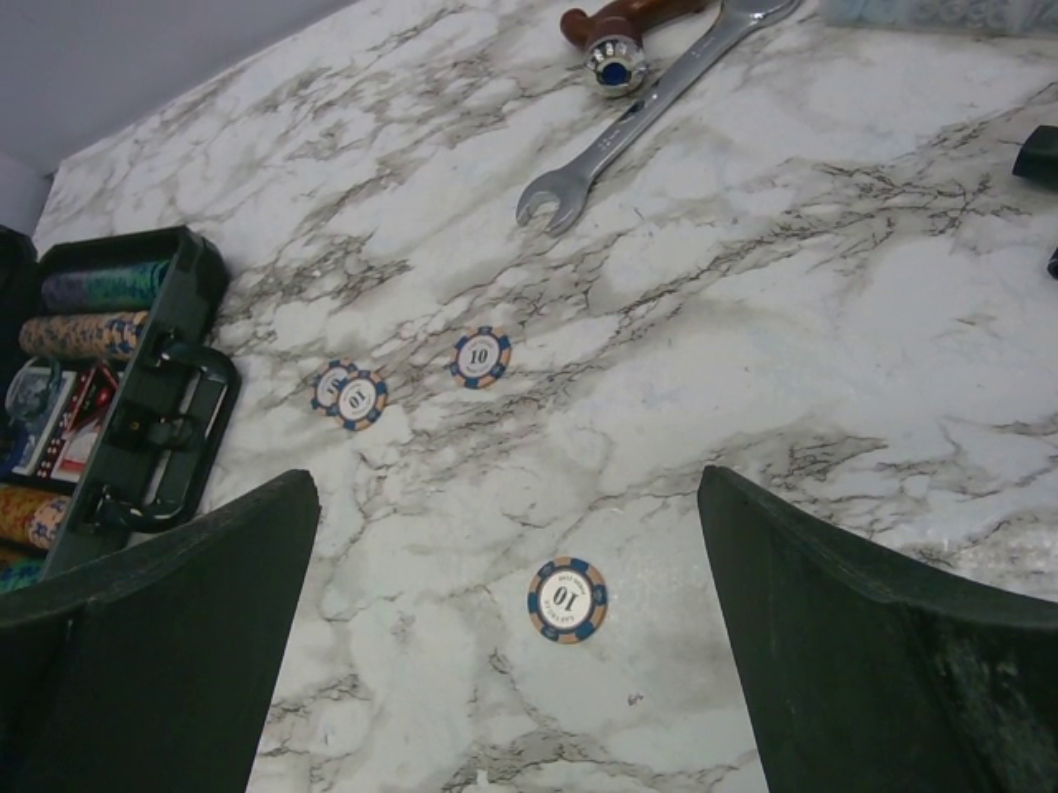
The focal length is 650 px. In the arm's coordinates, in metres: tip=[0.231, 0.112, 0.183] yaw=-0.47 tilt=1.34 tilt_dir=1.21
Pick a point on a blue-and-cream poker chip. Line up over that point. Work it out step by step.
Blue-and-cream poker chip: at (567, 602)
Going straight down, the gripper lands at: (690, 593)
Error right in the picture ≈ -0.059 m
Error up in the picture ≈ 0.001 m
Picture right, in the arm's axes = (cos(yaw), sin(yaw)) = (cos(-0.47), sin(-0.47)) = (0.892, -0.453)
Picture up, in the arm's axes = (-sin(yaw), cos(yaw)) = (0.453, 0.892)
Move = error right × picture right + error up × picture up = -0.059 × (0.892, -0.453) + 0.001 × (0.453, 0.892) = (-0.052, 0.028) m
Target = tip + move = (0.231, 0.112) + (-0.052, 0.028) = (0.179, 0.140) m
Length of the move = √((-0.052)² + 0.028²) = 0.059 m
Lined up already (within 0.02 m)? 0.059 ≥ 0.02, so no
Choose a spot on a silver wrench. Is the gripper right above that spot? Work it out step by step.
Silver wrench: at (564, 185)
Going straight down, the gripper lands at: (690, 593)
Error right in the picture ≈ -0.046 m
Error up in the picture ≈ 0.247 m
Picture right, in the arm's axes = (cos(yaw), sin(yaw)) = (cos(-0.47), sin(-0.47)) = (0.892, -0.453)
Picture up, in the arm's axes = (-sin(yaw), cos(yaw)) = (0.453, 0.892)
Move = error right × picture right + error up × picture up = -0.046 × (0.892, -0.453) + 0.247 × (0.453, 0.892) = (0.071, 0.241) m
Target = tip + move = (0.231, 0.112) + (0.071, 0.241) = (0.302, 0.353) m
Length of the move = √(0.071² + 0.241²) = 0.251 m
Lined up (within 0.02 m)? 0.251 ≥ 0.02, so no
